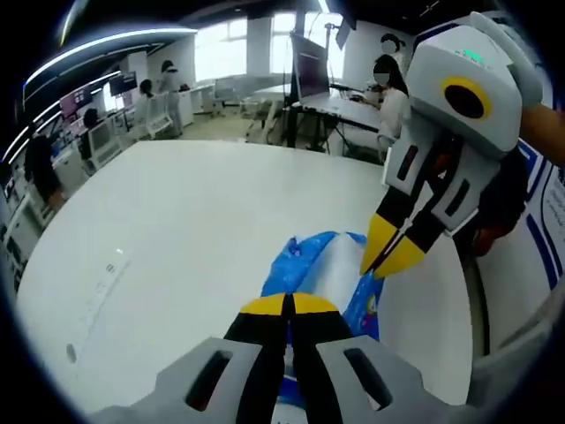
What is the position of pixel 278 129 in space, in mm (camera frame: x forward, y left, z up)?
(2270, 142, 1053)

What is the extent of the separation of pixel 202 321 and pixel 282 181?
296mm

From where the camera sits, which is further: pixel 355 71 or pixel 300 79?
pixel 355 71

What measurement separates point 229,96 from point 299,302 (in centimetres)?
453.2

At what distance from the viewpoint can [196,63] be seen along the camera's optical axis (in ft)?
10.813

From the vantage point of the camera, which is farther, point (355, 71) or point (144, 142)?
point (355, 71)

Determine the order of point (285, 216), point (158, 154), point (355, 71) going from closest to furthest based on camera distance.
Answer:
1. point (285, 216)
2. point (158, 154)
3. point (355, 71)

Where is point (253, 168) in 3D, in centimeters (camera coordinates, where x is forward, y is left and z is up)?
(42.0, 8.2, 9.7)

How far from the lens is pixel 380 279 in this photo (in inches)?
4.86

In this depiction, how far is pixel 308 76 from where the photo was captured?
1.614 ft

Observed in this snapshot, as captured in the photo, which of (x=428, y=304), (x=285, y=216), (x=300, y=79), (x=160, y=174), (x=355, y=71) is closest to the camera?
(x=428, y=304)

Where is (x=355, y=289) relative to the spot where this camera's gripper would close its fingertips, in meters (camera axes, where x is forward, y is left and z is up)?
(0.002, -0.052, -0.009)

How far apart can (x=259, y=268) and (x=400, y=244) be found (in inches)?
7.05

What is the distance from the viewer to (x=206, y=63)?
3.336 meters

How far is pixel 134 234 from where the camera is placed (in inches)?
10.05

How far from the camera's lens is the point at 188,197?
33.7 cm

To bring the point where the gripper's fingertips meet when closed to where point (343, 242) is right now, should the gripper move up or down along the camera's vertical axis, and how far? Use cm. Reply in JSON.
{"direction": "up", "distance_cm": 2.2}

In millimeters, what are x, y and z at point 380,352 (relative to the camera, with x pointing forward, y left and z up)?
(44, -31, -48)

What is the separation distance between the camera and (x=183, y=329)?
0.529 ft

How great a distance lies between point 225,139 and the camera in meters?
2.540

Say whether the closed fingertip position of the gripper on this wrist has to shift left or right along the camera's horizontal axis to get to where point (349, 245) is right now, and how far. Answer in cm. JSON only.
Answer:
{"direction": "right", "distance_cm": 5.5}

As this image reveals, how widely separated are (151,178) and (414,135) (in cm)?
53.7

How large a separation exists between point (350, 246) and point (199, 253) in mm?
207

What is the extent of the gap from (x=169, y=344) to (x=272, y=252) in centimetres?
19.1

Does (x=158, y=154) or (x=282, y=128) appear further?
(x=282, y=128)

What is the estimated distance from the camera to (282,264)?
0.151 m

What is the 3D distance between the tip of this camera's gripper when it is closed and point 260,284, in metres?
0.108
